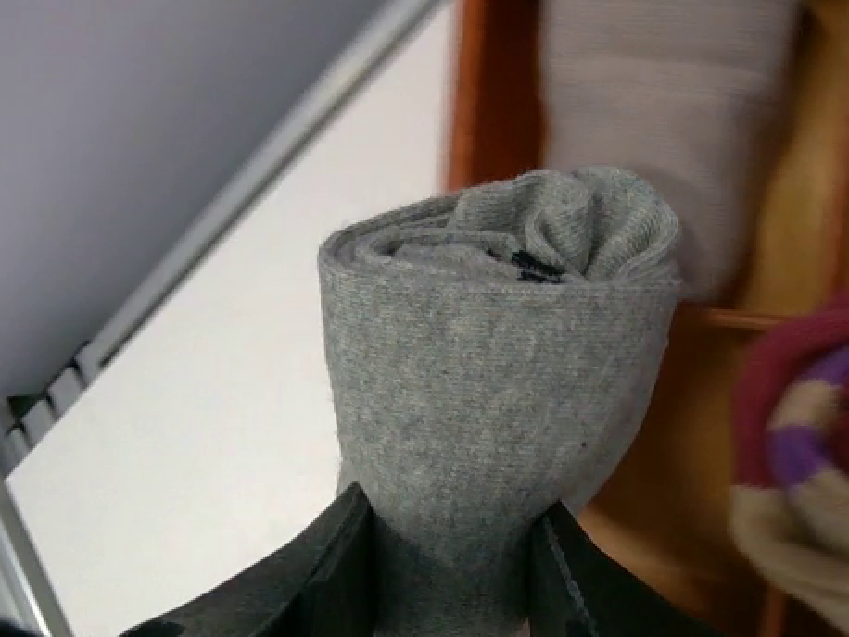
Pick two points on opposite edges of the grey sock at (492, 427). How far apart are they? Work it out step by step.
True size: about 5.2 cm
Opposite edges: (339, 439), (642, 417)
Apparent size = sqrt((642 - 339)^2 + (439 - 417)^2) = 304 px
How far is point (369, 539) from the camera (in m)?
0.118
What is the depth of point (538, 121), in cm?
19.5
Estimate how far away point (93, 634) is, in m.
0.339
